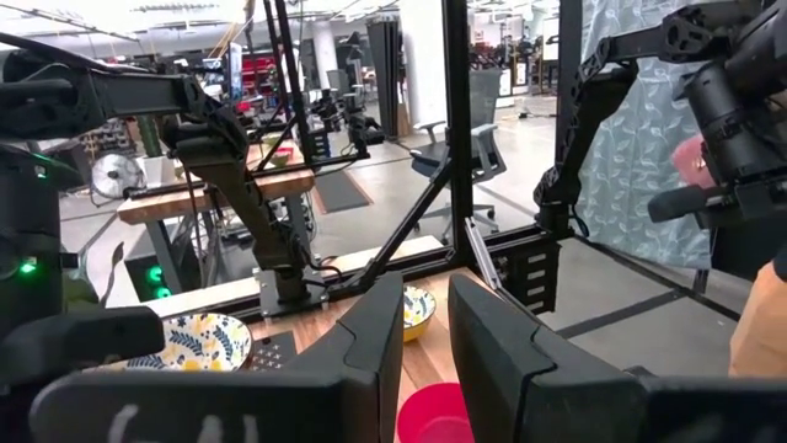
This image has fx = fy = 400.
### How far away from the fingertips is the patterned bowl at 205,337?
about 33.1 centimeters

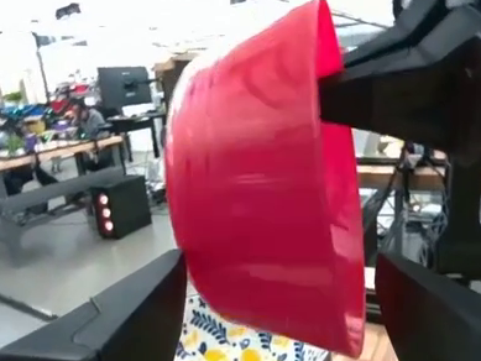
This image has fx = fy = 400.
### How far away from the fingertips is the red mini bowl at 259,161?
about 3.2 centimeters

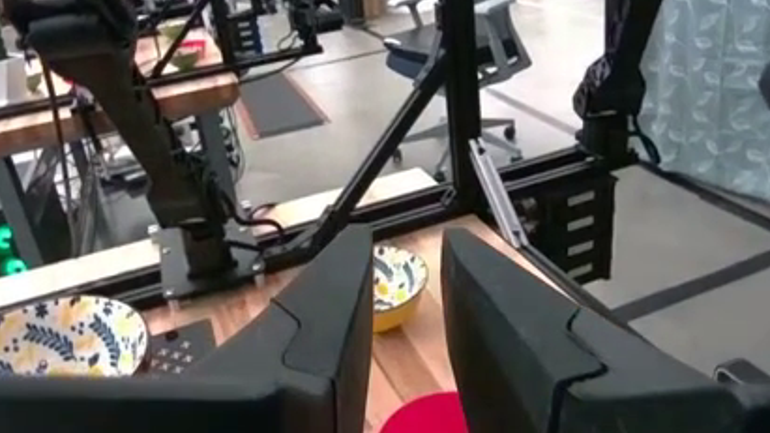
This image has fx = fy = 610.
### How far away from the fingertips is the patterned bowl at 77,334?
about 33.1 centimeters

